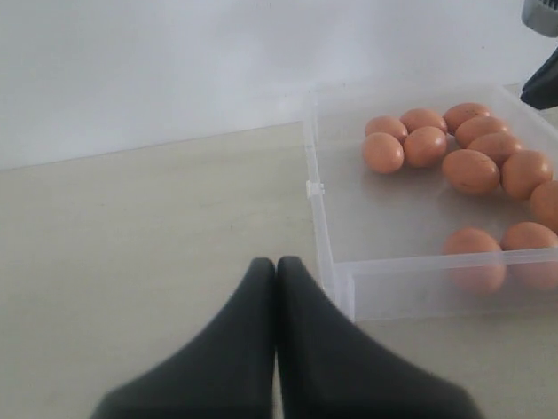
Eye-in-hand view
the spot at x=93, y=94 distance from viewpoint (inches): 18.2
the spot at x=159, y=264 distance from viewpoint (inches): 13.2
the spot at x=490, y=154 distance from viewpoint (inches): 13.8
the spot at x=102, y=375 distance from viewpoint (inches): 10.3
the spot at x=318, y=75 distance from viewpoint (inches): 18.9
